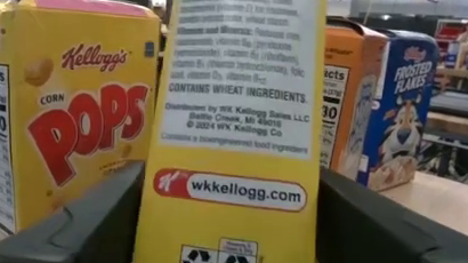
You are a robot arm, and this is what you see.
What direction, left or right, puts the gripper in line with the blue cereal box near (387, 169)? Right
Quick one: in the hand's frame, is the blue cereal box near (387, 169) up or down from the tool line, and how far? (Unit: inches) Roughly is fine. Down: 3 inches
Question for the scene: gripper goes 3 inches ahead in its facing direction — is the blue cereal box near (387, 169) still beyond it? Yes
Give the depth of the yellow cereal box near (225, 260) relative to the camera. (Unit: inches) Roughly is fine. 3 inches
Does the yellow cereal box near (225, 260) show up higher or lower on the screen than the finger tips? Lower
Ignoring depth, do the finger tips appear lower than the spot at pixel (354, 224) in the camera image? No
